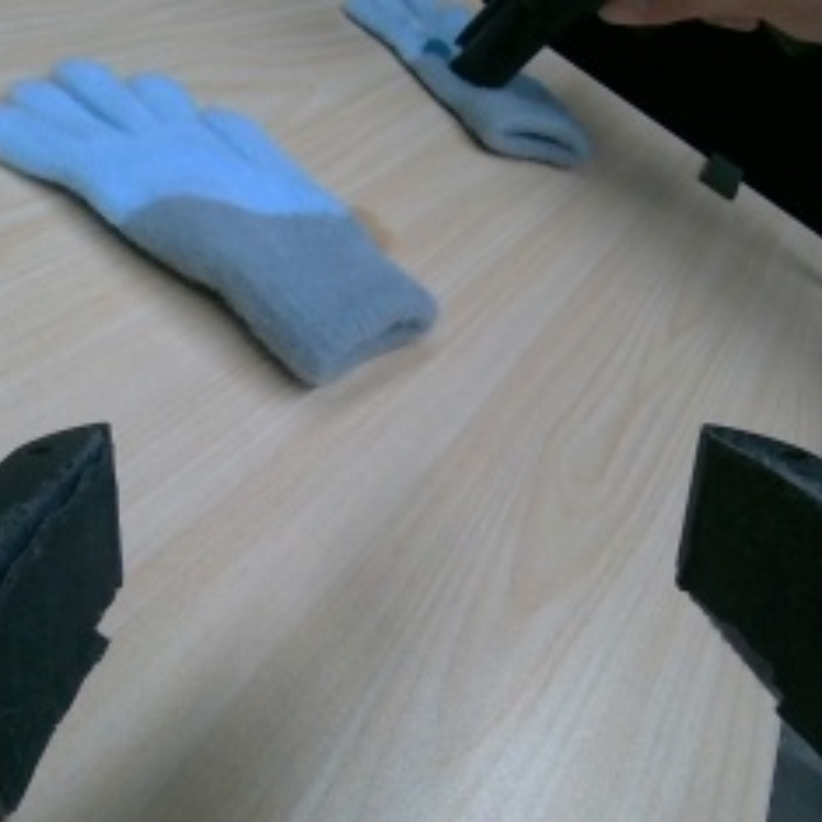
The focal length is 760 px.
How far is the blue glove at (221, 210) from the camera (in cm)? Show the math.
Actual size ≈ 13.3 cm
Edges: (37, 80), (405, 341)
Size in pixels = √((405 − 37)² + (341 − 80)²) = 451 px
Depth = focal length × actual size / size in pixels = 760 × 13.3 / 451 = 22.4 cm
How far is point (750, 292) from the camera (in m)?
0.331
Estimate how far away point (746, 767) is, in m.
0.167
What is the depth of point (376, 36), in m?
0.351
